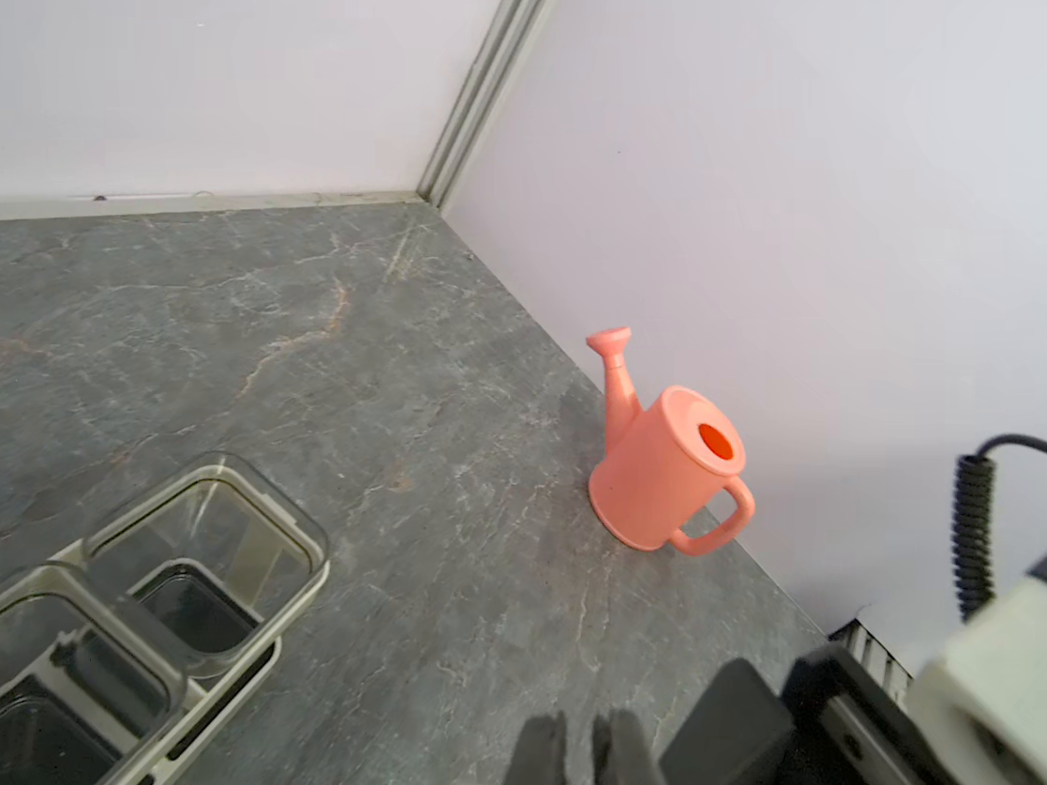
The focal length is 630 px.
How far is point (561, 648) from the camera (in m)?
0.471
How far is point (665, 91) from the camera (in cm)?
67.8
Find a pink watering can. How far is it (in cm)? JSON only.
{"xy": [677, 458], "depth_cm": 52.9}
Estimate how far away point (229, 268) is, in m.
0.532
